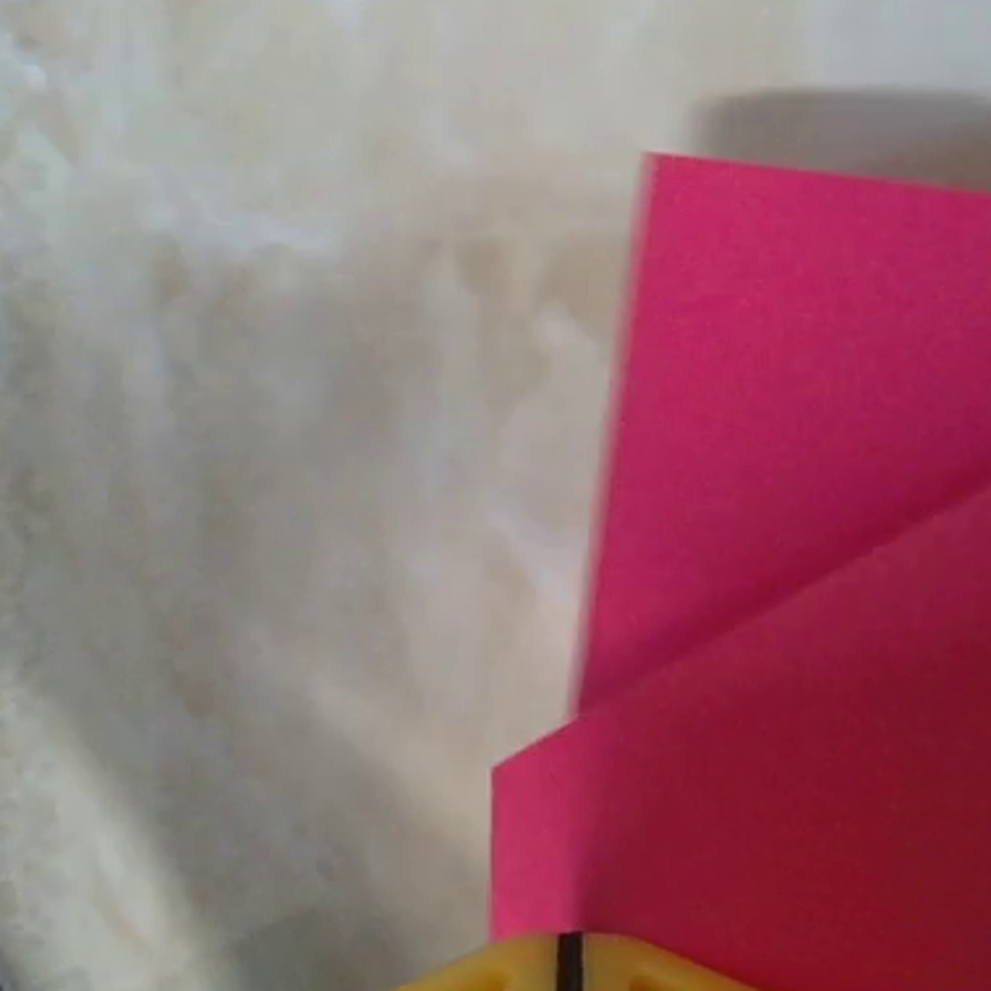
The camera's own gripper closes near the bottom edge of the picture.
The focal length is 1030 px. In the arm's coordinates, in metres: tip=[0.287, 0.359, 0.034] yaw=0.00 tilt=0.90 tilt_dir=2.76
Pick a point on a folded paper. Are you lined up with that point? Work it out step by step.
Folded paper: at (987, 670)
Spot straight below the gripper: (723, 920)
Gap right in the image: about 0.034 m
Gap up in the image: about 0.034 m
Image right, in the arm's axes = (cos(yaw), sin(yaw)) = (cos(0.00), sin(0.00)) = (1.000, 0.000)
Image up, in the arm's axes = (-sin(yaw), cos(yaw)) = (0.000, 1.000)
Move = gap right * image right + gap up * image up = 0.034 * (1.000, 0.000) + 0.034 * (0.000, 1.000) = (0.034, 0.034) m
Target = tip + move = (0.287, 0.359) + (0.034, 0.034) = (0.321, 0.393) m
Length of the move = sqrt(0.034^2 + 0.034^2) = 0.048 m
Lined up (within 0.02 m)? 0.048 >= 0.02, so no
